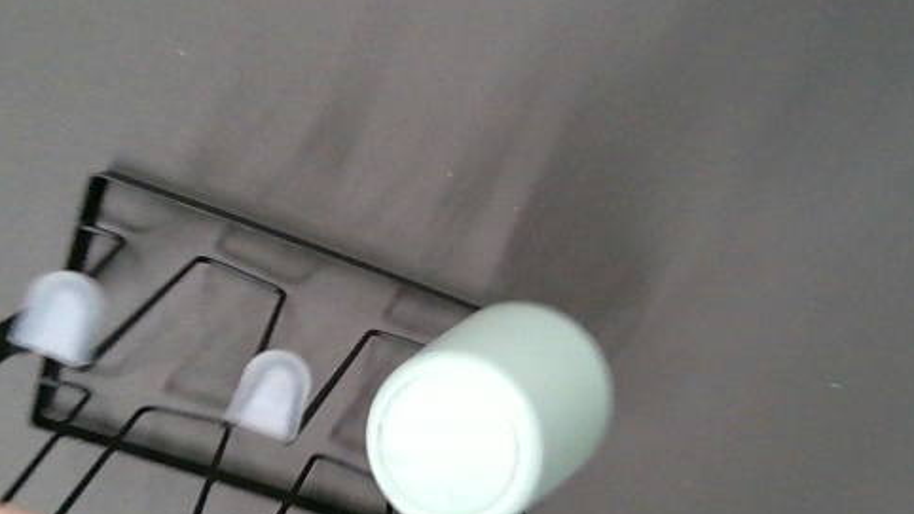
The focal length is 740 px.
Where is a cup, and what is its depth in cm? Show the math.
Pixel: (497, 412)
Endpoints: (433, 343), (547, 492)
Apparent size = √((547 - 433)² + (492 - 343)²) = 188 px
Actual size ≈ 5.7 cm
Distance = focal length × actual size / apparent size = 740 × 5.7 / 188 = 22.4 cm
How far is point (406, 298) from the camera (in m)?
0.361
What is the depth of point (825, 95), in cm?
35.4
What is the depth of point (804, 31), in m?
0.345
